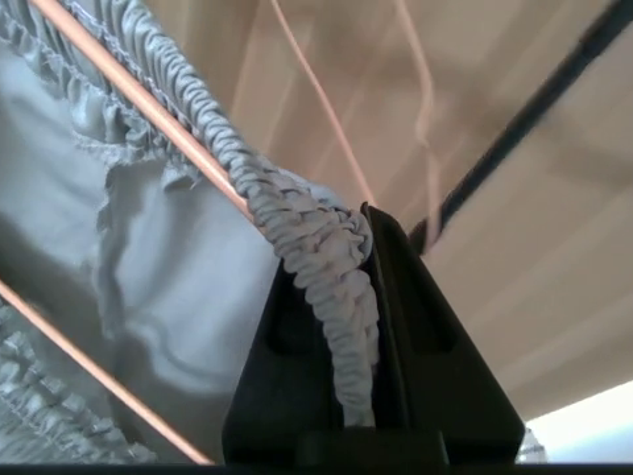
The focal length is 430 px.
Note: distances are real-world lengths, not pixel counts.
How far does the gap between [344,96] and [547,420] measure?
954 millimetres

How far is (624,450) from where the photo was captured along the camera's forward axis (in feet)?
2.936

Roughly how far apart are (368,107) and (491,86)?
0.541 feet

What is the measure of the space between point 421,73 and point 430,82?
0.059 ft

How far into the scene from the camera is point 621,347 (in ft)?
2.820

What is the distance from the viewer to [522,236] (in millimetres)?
719

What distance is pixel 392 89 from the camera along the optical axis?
58.7 cm

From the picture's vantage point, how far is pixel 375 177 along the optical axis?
69.8cm

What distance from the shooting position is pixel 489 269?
0.787 m

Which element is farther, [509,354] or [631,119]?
[509,354]

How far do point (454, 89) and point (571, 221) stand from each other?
308 mm

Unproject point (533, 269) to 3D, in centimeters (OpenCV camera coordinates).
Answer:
(39.3, 5.9, 77.0)

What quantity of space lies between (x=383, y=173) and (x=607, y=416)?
77.6cm

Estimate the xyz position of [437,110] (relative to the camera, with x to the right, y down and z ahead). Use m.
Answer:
(0.168, -0.176, 0.591)

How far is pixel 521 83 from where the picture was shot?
547 millimetres

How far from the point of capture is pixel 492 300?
2.771 feet

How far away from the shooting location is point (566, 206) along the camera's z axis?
0.663 meters

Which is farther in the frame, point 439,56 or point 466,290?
point 466,290

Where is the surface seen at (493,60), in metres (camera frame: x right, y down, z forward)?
(0.219, -0.219, 0.524)

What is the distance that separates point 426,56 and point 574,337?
0.683 m

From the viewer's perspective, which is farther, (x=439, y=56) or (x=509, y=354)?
(x=509, y=354)
